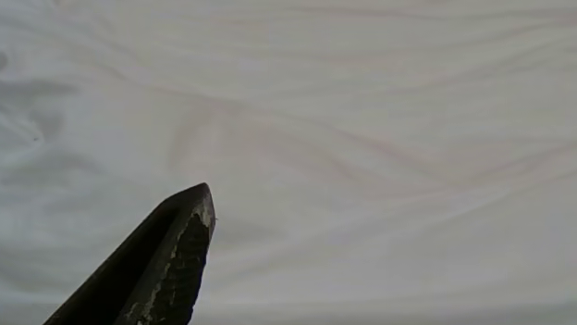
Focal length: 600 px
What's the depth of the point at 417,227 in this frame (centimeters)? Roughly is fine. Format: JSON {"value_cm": 39}
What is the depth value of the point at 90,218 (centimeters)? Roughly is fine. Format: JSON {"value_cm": 41}
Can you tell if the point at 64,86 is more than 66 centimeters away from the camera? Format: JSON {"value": false}
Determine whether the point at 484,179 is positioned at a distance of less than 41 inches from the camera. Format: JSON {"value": true}
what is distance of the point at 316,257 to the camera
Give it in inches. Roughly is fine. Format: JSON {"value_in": 15}
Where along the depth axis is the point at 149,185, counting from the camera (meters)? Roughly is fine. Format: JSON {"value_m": 0.42}
